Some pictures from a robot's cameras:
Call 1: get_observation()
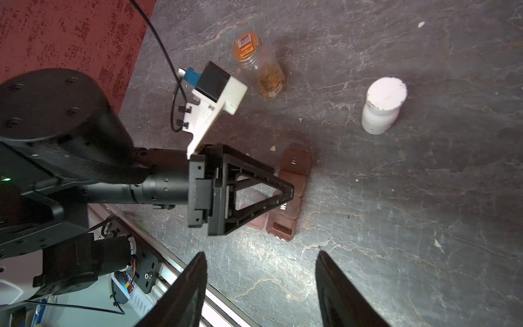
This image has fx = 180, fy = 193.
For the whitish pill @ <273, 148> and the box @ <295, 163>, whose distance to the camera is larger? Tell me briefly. Looks like the whitish pill.
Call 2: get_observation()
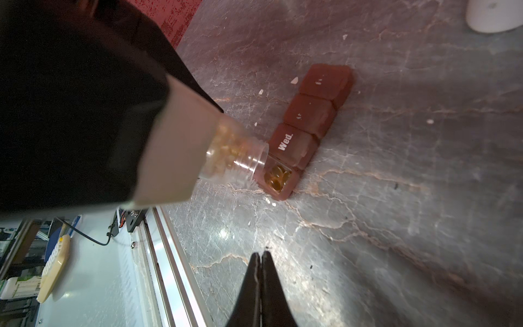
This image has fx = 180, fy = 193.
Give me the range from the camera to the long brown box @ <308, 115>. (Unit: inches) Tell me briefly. That's 6 inches.
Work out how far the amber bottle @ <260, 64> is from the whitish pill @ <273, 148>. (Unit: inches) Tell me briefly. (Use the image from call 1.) I get 5 inches.
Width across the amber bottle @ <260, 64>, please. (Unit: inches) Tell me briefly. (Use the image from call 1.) I'd estimate 2 inches.
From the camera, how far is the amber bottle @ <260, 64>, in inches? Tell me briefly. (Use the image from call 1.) Around 10 inches.
